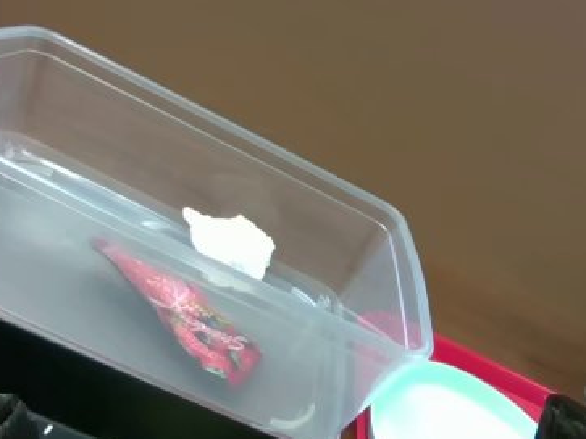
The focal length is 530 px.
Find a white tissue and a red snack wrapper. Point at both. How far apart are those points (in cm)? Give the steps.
White tissue: at (230, 241), depth: about 37.7 cm
Red snack wrapper: at (215, 346), depth: about 28.1 cm
Gap across the image: about 5.5 cm
Depth gap = 37.7 - 28.1 = 9.6 cm
Distance = sqrt(gap across the image^2 + depth gap^2) = sqrt(5.5^2 + 9.6^2) = 11.1 cm
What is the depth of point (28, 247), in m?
0.262
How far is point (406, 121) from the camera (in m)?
0.584
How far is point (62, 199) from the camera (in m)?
0.235
